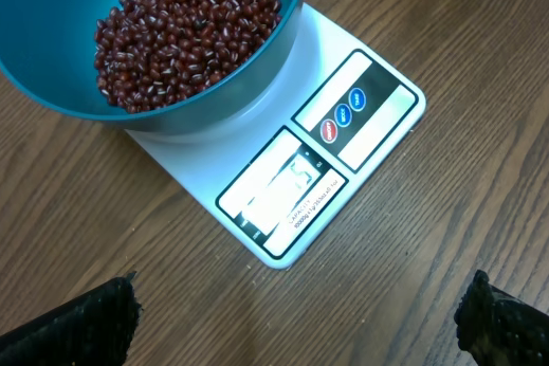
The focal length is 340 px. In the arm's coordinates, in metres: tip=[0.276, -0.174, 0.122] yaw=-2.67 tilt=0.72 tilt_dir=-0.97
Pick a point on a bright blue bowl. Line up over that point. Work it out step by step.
Bright blue bowl: pixel (39, 17)
Going straight down, the gripper lands at: (326, 280)
Error right in the image ≈ -0.159 m
Error up in the image ≈ 0.145 m
Image right, in the arm's axes = (cos(yaw), sin(yaw)) = (cos(-2.67), sin(-2.67)) = (-0.891, -0.454)
Image up, in the arm's axes = (-sin(yaw), cos(yaw)) = (0.454, -0.891)
Move = error right × image right + error up × image up = -0.159 × (-0.891, -0.454) + 0.145 × (0.454, -0.891) = (0.207, -0.057) m
Target = tip + move = (0.276, -0.174) + (0.207, -0.057) = (0.483, -0.231) m
Distance to move = √(0.207² + (-0.057)²) = 0.215 m
Already lined up (within 0.02 m)? 0.215 ≥ 0.02, so no
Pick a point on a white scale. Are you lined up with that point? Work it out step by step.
White scale: pixel (274, 168)
Going straight down, the gripper lands at: (326, 280)
Error right in the image ≈ -0.031 m
Error up in the image ≈ 0.069 m
Image right, in the arm's axes = (cos(yaw), sin(yaw)) = (cos(-2.67), sin(-2.67)) = (-0.891, -0.454)
Image up, in the arm's axes = (-sin(yaw), cos(yaw)) = (0.454, -0.891)
Move = error right × image right + error up × image up = -0.031 × (-0.891, -0.454) + 0.069 × (0.454, -0.891) = (0.059, -0.047) m
Target = tip + move = (0.276, -0.174) + (0.059, -0.047) = (0.335, -0.221) m
Distance to move = √(0.059² + (-0.047)²) = 0.075 m
Lined up (within 0.02 m)? 0.075 ≥ 0.02, so no
